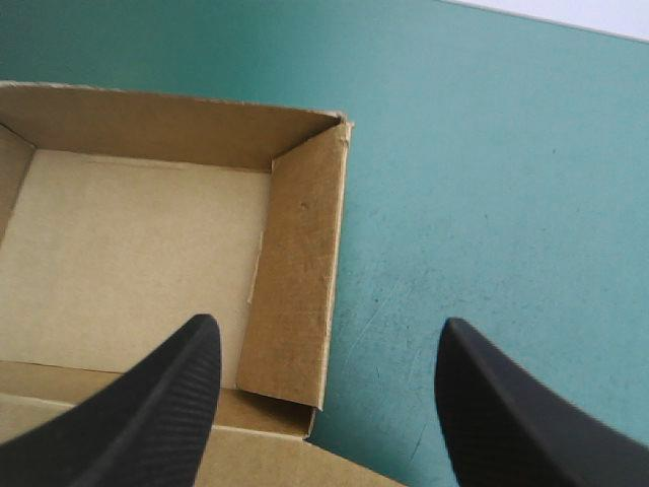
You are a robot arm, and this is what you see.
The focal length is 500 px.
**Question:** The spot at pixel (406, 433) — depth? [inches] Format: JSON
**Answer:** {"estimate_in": 14.4}

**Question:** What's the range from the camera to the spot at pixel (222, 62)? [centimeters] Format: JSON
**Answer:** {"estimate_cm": 47.1}

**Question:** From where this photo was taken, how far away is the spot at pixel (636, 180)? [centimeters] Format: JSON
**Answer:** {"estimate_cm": 42.0}

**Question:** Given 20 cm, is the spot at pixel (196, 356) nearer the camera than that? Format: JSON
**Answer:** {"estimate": true}

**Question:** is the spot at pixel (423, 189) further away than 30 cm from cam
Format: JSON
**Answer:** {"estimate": true}

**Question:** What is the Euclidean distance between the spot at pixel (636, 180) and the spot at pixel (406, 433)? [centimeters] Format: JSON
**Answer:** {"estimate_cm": 28.0}

